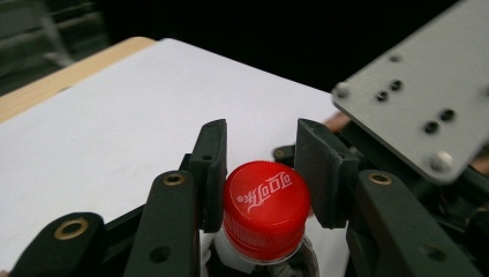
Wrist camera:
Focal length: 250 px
What does the red cap seen at (265,208) measure across in cm? Round it. Just the number.
Answer:
3
